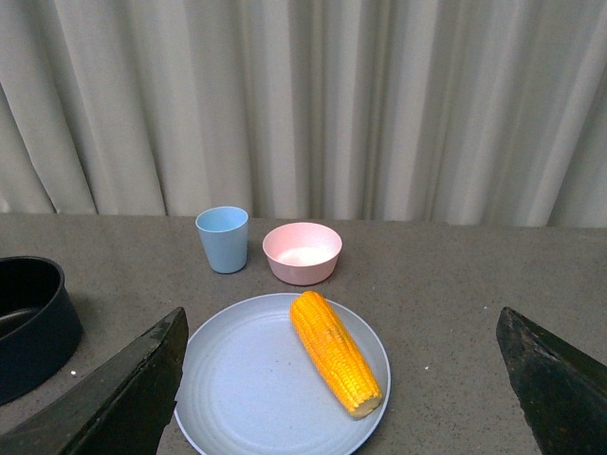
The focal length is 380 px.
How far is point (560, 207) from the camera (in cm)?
71.0
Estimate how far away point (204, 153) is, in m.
0.665
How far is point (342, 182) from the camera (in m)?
0.708
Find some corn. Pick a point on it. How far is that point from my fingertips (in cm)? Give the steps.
Where the fingertips would meet: pixel (333, 316), depth ≈ 10.0 cm
Corn: pixel (338, 359), depth ≈ 37.8 cm
Ahead = object depth − fingertip depth = 37.8 − 10.0 = 27.8 cm
Right of the fingertips ≈ 2.6 cm
Down from the fingertips ≈ 10.6 cm
Total distance = √(ahead² + right² + down²) = √(27.8² + 2.6² + 10.6²) = 29.9 cm
